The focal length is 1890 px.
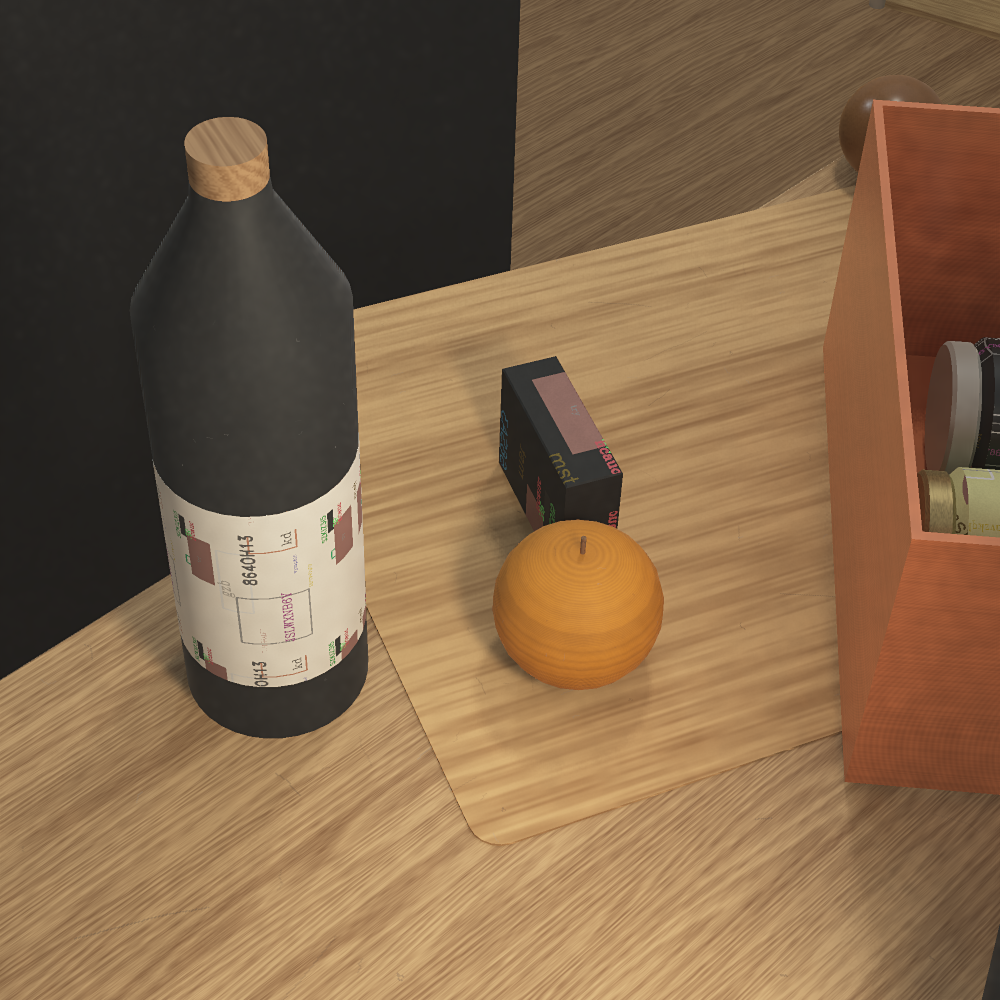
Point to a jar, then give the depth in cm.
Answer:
(964, 407), 95.1 cm

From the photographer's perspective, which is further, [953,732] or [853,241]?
[853,241]

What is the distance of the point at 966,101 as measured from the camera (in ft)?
7.832

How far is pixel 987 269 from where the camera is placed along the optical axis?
3.369 ft

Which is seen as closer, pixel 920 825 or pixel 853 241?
pixel 920 825

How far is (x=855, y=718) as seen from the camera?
862mm

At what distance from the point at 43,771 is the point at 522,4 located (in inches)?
72.12

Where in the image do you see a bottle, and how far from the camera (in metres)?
[255, 445], 0.747 metres

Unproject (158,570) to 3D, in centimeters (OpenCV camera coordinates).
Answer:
(-27.8, 5.7, 153.6)

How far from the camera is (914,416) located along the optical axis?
1.043 m

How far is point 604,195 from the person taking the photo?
223.9cm

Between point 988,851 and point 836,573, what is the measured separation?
0.167m

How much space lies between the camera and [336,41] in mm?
1335

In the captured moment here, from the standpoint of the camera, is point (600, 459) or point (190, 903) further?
point (600, 459)

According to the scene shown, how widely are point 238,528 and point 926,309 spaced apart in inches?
17.84

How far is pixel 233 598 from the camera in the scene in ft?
2.679

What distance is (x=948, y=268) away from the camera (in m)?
1.029

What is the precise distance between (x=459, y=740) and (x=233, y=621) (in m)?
0.130

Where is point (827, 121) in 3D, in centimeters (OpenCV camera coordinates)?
(40.7, -47.1, 235.1)
